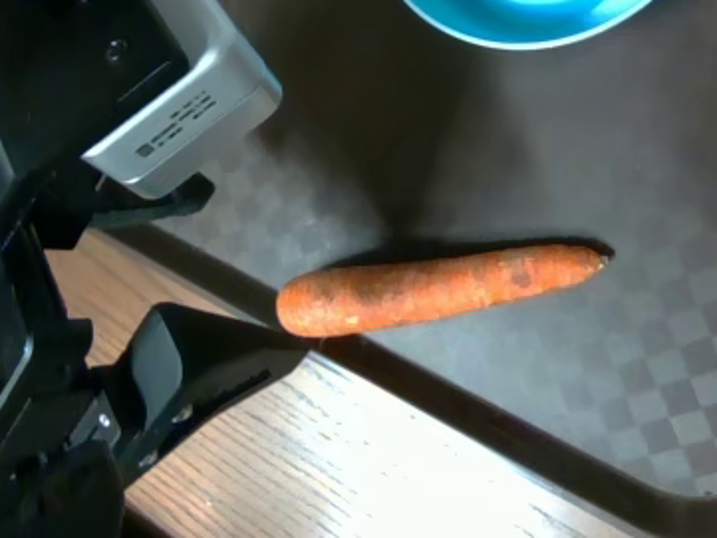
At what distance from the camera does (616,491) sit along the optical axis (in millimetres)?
246

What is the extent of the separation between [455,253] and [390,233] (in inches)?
1.20

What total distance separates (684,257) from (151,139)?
0.627 ft

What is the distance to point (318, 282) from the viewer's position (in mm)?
267

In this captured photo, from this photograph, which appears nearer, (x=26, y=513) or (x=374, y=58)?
(x=26, y=513)

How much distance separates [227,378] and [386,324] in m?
0.102

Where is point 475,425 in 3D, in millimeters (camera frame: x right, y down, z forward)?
(49, 65, 267)

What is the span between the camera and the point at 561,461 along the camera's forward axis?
255 millimetres

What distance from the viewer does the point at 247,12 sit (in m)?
0.298

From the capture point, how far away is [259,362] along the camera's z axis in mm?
189

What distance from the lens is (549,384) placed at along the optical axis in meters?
0.257

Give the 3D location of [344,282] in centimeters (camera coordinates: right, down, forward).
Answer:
(-0.5, 0.5, 26.3)

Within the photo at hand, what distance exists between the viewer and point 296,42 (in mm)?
290

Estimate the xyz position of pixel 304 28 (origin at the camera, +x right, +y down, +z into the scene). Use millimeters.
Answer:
(-23, -107, 287)

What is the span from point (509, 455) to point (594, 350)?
0.055 meters

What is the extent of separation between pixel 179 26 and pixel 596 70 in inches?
6.60

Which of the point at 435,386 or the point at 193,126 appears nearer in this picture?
the point at 193,126

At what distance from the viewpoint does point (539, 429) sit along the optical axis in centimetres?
26.0

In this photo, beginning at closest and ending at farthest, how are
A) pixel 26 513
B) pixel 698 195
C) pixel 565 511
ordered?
pixel 26 513 < pixel 698 195 < pixel 565 511

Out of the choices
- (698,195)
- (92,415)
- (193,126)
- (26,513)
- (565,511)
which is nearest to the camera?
(26,513)

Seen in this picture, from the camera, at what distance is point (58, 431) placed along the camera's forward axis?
0.163 meters

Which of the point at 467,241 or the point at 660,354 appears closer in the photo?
the point at 660,354

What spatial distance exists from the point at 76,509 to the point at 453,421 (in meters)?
0.199
